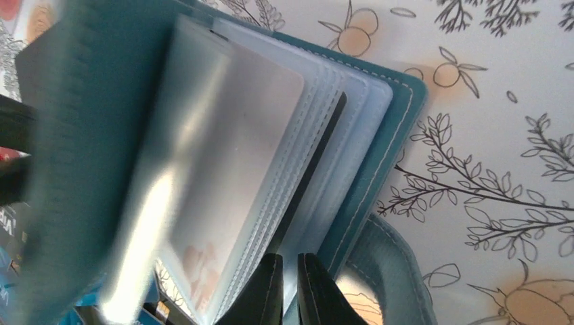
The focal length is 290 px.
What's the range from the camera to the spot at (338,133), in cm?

9.2 cm

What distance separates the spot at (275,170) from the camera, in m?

0.089 m

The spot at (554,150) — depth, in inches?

2.8 in

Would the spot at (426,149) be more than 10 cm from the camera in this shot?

no

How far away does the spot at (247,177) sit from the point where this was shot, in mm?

92 mm

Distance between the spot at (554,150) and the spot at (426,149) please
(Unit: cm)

2.9 cm

